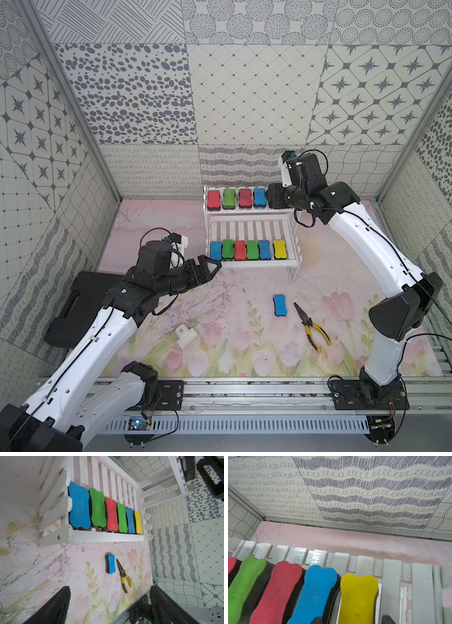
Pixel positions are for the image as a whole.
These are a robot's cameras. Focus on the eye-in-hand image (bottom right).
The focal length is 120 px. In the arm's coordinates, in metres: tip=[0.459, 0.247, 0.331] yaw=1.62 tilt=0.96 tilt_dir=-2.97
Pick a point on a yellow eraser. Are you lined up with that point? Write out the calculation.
Yellow eraser: pixel (358, 597)
Spot straight below the gripper: (352, 622)
Gap right in the picture ≈ 0.005 m
Gap up in the picture ≈ 0.020 m
Picture right, in the arm's axes = (cos(yaw), sin(yaw)) = (cos(1.62), sin(1.62)) = (-0.049, 0.999)
Picture up, in the arm's axes = (-sin(yaw), cos(yaw)) = (-0.999, -0.049)
Move = gap right × picture right + gap up × picture up = 0.005 × (-0.049, 0.999) + 0.020 × (-0.999, -0.049) = (-0.020, 0.004) m
New position = tip + move = (0.459, 0.247) + (-0.020, 0.004) = (0.439, 0.251) m
Distance to move = √((-0.020)² + 0.004²) = 0.02040 m
Lined up (within 0.02 m)? 0.02040 ≥ 0.02, so no
